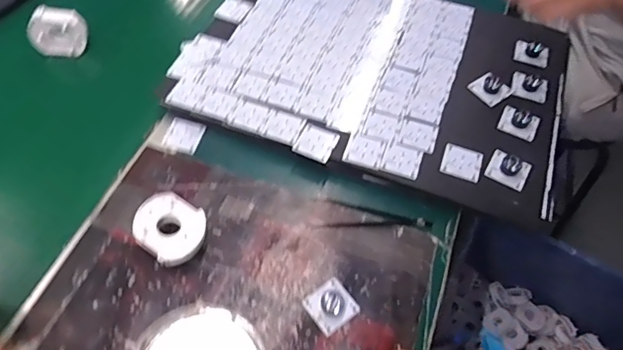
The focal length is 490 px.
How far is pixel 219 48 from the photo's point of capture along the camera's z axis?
666mm

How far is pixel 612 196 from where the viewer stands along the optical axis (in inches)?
54.88

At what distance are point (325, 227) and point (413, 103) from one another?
206mm

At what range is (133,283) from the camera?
50.2 cm

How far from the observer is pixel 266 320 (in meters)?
0.485

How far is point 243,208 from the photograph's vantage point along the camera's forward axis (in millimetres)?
561

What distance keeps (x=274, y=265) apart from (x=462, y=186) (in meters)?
0.233

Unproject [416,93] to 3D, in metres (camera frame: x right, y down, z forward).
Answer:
(0.137, -0.106, 0.637)

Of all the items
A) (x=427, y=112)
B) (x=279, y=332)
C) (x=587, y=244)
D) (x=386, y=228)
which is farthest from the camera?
(x=587, y=244)

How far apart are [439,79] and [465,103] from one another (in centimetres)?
4.7

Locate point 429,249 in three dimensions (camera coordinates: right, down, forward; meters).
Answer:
(0.131, 0.083, 0.540)

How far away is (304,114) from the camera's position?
605 mm

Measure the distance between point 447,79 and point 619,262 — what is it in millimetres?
1234

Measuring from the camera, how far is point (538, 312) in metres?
1.193

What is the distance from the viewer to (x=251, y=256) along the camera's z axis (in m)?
0.519

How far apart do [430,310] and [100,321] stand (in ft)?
1.087

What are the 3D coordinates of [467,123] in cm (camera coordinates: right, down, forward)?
(19.7, -6.5, 61.4)

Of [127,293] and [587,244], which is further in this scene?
[587,244]

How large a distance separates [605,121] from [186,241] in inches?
34.44

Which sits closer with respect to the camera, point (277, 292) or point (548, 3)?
point (277, 292)

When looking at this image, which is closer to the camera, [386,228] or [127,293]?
[127,293]

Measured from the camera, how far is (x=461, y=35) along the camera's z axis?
2.308 feet

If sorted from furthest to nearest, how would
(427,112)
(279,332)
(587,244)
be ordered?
1. (587,244)
2. (427,112)
3. (279,332)
